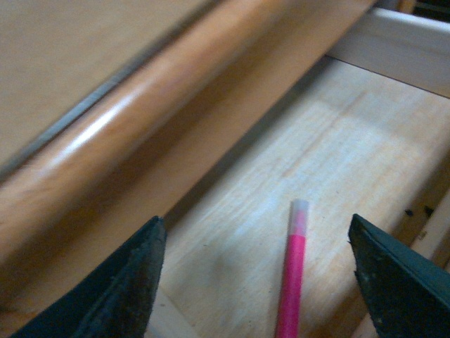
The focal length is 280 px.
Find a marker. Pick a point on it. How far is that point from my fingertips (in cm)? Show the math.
Where the fingertips would meet: at (249, 232), depth ≈ 10.2 cm
Marker: at (292, 278), depth ≈ 23.5 cm
Ahead = object depth − fingertip depth = 23.5 − 10.2 = 13.3 cm
Right of the fingertips ≈ 4.8 cm
Down from the fingertips ≈ 6.7 cm
Distance = √(ahead² + right² + down²) = √(13.3² + 4.8² + 6.7²) = 15.6 cm
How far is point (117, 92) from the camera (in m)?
0.103
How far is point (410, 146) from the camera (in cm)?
27.8
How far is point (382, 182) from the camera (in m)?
0.267
